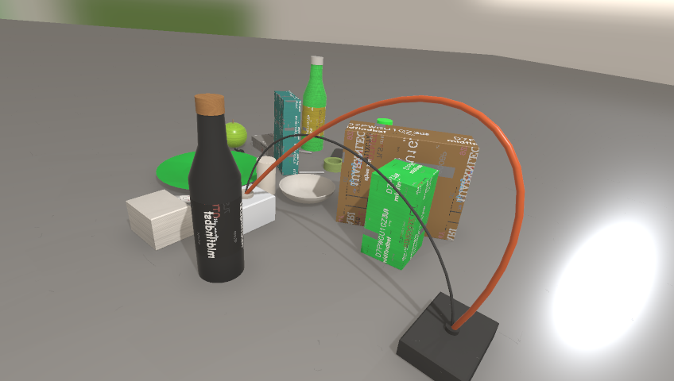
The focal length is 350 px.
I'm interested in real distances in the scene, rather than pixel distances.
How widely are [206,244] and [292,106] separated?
0.37 meters

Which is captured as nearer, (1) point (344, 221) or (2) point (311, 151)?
(1) point (344, 221)

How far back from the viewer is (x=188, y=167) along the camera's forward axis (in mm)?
748

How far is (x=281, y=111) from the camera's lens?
0.72m

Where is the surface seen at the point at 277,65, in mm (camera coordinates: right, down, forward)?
(-400, -845, 2363)

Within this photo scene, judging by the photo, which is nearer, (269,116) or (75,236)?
(75,236)

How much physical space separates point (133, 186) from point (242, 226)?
0.35 m

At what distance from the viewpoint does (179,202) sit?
0.52 metres

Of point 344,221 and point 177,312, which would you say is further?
point 344,221

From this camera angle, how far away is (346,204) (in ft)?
1.94

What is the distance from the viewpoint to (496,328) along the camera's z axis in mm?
390

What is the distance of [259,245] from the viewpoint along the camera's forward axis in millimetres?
529

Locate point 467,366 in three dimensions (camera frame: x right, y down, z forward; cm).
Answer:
(12.7, 17.1, 34.0)

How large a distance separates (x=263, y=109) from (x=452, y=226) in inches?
35.64

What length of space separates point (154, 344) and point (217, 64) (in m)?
2.09

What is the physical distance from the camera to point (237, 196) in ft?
1.36

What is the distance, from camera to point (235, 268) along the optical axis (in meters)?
0.45
